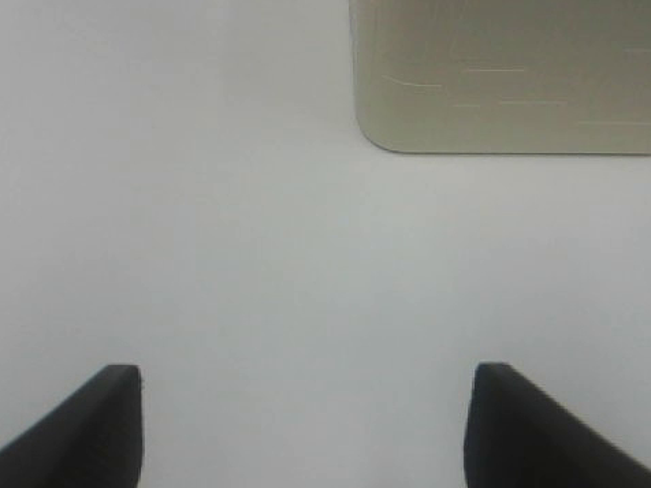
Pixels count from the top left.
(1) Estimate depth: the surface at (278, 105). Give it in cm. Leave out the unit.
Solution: 43.9
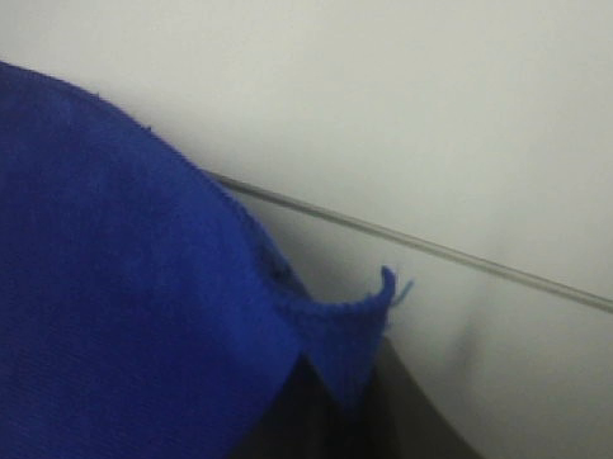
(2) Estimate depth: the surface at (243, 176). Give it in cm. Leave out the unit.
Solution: 21.2
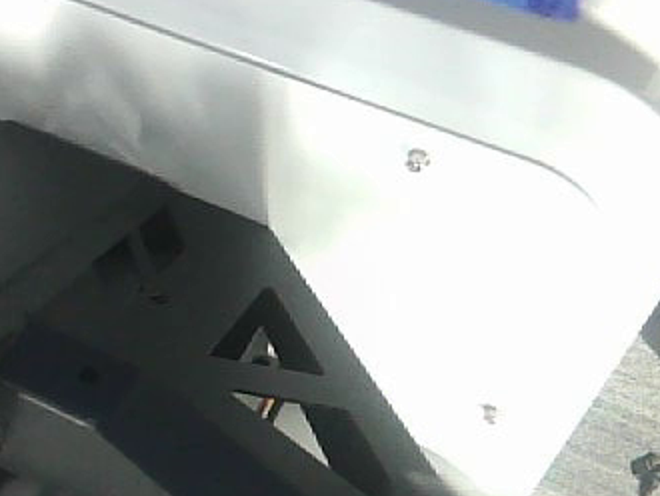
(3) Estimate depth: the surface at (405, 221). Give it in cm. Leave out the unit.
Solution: 39.3
